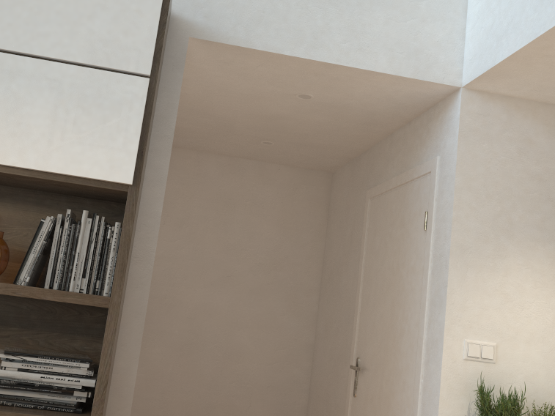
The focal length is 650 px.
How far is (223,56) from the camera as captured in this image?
2816 millimetres

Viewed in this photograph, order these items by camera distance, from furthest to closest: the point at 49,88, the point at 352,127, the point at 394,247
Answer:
the point at 352,127
the point at 394,247
the point at 49,88

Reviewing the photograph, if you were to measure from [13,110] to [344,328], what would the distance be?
2.49 metres

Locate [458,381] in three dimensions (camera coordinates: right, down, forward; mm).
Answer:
(727, 697, 2676)

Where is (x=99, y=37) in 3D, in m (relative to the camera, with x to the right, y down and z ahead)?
(-0.62, -0.59, 2.22)

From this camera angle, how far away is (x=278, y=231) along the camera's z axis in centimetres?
466

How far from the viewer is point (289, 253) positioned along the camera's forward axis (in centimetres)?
466

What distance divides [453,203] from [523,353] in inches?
26.7

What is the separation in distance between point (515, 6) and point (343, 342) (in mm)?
2207

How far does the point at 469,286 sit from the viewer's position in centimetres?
274

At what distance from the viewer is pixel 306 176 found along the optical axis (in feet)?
15.6

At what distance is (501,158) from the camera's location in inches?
112

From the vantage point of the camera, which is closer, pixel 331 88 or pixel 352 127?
pixel 331 88

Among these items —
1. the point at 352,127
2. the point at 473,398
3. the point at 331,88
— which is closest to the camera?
the point at 473,398

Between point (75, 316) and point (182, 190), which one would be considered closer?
point (75, 316)

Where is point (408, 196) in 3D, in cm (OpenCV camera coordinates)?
(65, -6, 328)

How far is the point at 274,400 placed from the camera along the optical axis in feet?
14.8

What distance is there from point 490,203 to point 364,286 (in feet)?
3.66

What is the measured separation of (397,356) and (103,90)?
6.07ft

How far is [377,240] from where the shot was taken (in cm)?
363

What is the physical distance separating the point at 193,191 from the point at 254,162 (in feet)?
1.63

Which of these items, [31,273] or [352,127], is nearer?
[31,273]

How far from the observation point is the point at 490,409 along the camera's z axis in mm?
2572
